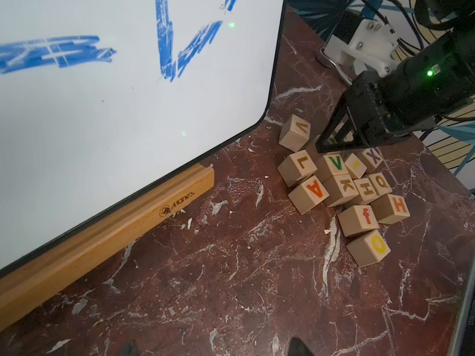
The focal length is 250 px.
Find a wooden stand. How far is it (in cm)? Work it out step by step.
Pixel: (81, 256)
Edge pixels: (70, 238), (91, 270)
Apparent size = √((91 - 70)² + (270 - 238)²) = 38 px
Real size ≈ 2.5 cm
Depth = focal length × real size / apparent size = 250 × 2.5 / 38 = 16.4 cm
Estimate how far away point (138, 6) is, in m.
0.135
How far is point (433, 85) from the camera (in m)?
0.219
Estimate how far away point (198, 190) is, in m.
0.219
